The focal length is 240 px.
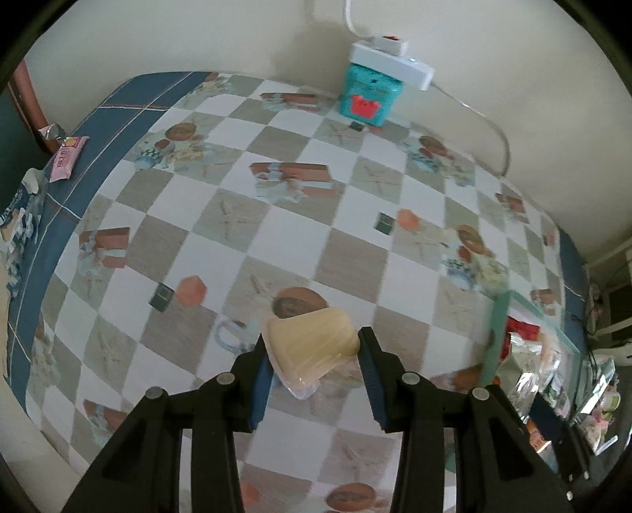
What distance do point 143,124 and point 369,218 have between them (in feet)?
1.243

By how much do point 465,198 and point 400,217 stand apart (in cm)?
13.8

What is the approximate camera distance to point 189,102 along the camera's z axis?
287 mm

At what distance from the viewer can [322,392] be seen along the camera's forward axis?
19.1 cm

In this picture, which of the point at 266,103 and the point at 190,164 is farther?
the point at 266,103

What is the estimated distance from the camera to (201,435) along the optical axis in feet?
0.152

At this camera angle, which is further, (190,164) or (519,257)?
(519,257)

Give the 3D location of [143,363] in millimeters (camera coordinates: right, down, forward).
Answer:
(-158, 85, 171)

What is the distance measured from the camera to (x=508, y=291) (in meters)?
0.227

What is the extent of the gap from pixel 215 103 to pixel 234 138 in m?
0.107

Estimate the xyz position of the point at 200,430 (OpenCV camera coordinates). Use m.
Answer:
(-0.030, 0.041, 0.048)

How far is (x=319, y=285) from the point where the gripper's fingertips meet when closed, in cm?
9.5

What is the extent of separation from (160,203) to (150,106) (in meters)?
0.251

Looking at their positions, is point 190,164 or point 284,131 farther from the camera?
point 284,131

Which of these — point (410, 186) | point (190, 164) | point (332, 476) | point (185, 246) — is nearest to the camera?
point (332, 476)

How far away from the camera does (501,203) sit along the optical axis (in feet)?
1.040

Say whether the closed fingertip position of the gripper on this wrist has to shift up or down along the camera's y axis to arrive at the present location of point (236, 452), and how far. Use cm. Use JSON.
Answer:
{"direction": "down", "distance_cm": 12.3}

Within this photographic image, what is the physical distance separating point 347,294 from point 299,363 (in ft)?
0.448

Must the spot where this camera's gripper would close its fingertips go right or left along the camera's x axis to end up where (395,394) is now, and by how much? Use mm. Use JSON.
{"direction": "right", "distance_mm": 26}

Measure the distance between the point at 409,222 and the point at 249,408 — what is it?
25.8 centimetres

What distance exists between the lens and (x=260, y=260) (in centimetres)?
22.2

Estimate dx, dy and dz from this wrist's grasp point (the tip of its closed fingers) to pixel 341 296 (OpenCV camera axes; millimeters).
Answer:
(24, -12, 92)

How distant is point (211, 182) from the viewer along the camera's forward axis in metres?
0.242

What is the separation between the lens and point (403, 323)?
0.223 m

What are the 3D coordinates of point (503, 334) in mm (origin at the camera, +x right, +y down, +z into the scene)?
(210, 71, 204)

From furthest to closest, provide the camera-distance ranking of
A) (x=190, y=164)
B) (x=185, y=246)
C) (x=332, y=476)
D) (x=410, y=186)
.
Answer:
(x=410, y=186) > (x=190, y=164) > (x=185, y=246) > (x=332, y=476)

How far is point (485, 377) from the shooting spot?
20.0cm
